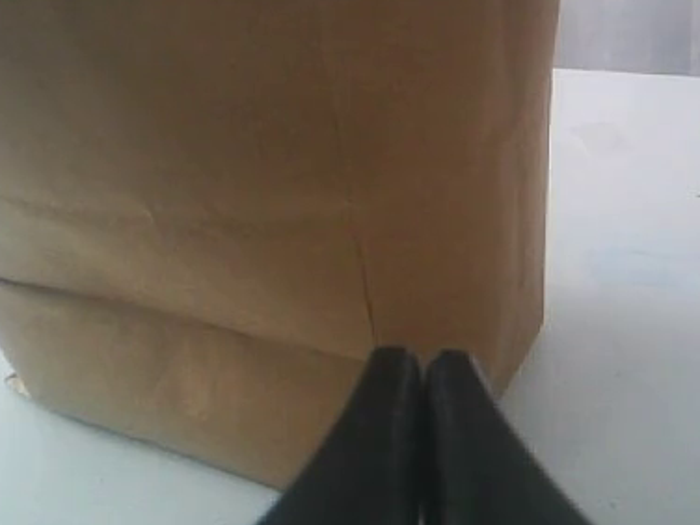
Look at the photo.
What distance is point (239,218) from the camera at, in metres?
0.305
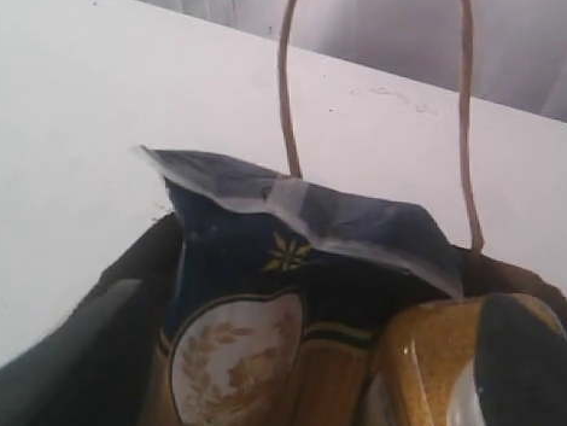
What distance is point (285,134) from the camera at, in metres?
0.578
